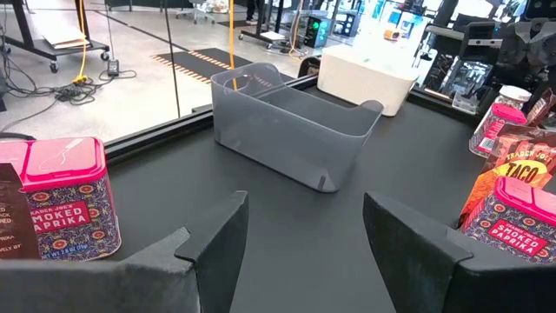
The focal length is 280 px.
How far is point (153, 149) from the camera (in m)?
0.331
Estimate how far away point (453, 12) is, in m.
0.946
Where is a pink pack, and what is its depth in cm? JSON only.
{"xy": [58, 164], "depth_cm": 17.0}
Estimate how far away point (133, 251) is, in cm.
22.2
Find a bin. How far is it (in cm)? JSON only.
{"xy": [301, 134], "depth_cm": 29.3}
